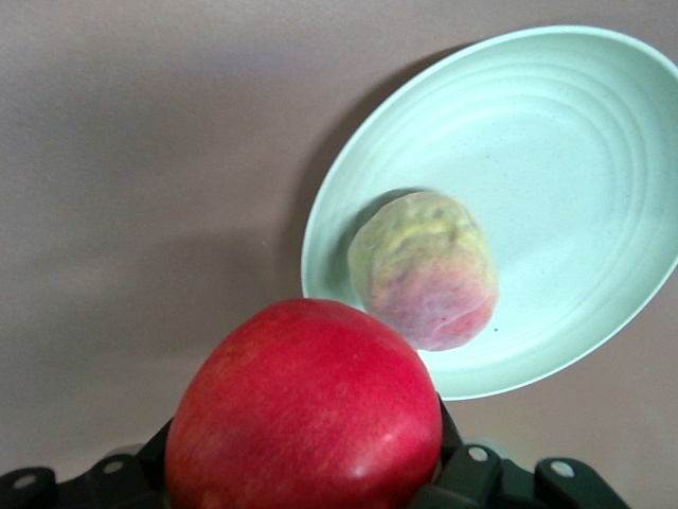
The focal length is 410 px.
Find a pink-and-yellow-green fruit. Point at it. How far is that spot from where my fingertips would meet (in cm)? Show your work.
Where the fingertips would meet: pixel (314, 405), depth: about 16.4 cm
Pink-and-yellow-green fruit: pixel (422, 269), depth: about 17.7 cm
Forward = object depth - fingertip depth = 17.7 - 16.4 = 1.3 cm
Right of the fingertips: about 4.6 cm
Down from the fingertips: about -5.4 cm
Straight-line distance = sqrt(forward^2 + right^2 + down^2) = sqrt(1.3^2 + 4.6^2 + (-5.4)^2) = 7.2 cm
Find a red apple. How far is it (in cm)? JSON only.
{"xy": [311, 410], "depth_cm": 9.8}
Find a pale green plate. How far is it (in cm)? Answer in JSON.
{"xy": [542, 126], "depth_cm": 20.9}
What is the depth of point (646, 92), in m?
0.20
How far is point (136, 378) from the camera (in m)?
0.26
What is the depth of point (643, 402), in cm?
36.5
